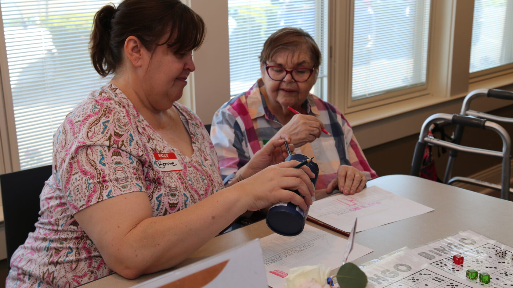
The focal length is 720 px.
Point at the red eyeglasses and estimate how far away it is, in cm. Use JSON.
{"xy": [284, 72], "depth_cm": 198.9}
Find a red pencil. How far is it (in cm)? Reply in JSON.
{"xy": [299, 113], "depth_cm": 206.0}
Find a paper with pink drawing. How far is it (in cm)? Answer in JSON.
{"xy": [365, 209], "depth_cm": 163.6}
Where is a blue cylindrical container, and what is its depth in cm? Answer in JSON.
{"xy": [290, 211], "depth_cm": 131.8}
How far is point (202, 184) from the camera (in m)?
1.543
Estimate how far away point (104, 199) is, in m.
1.329
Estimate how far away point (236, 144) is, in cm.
198.8
